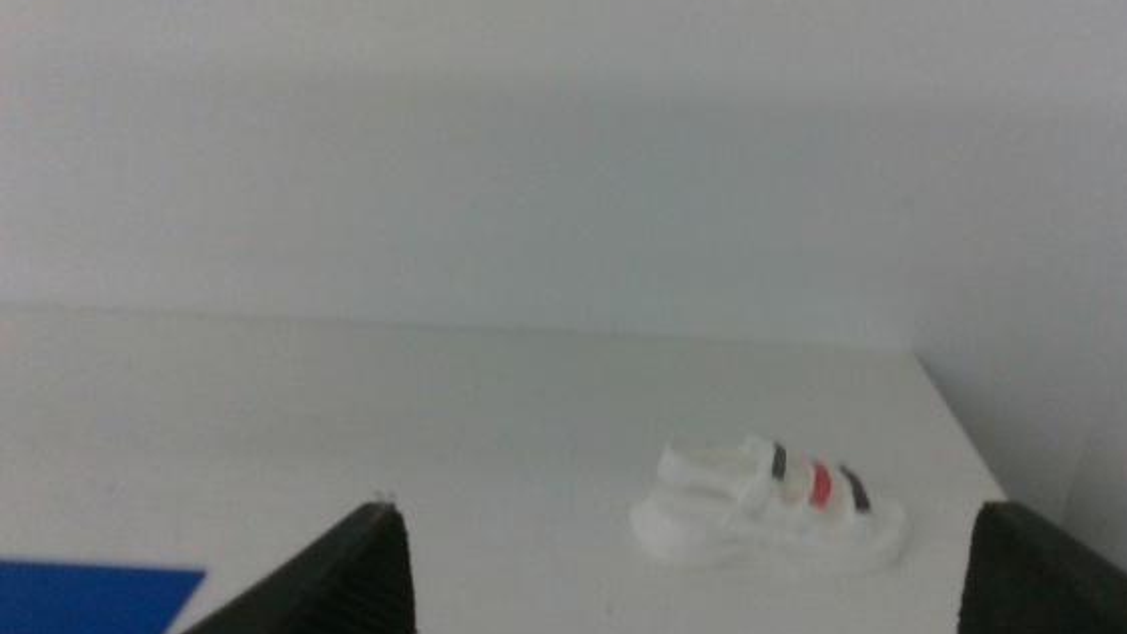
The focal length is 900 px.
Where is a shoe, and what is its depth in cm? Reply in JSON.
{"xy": [773, 508], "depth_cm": 40.3}
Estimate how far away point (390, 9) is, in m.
0.57
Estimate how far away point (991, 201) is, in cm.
61.9
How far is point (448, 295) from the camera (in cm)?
64.5
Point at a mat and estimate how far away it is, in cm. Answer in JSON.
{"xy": [91, 620], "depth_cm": 36.2}
